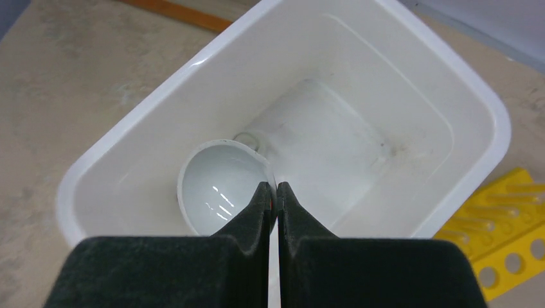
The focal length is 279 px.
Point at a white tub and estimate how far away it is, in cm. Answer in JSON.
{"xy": [411, 77], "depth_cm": 26.6}
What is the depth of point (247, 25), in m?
0.232
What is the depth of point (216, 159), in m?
0.167
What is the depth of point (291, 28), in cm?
27.4
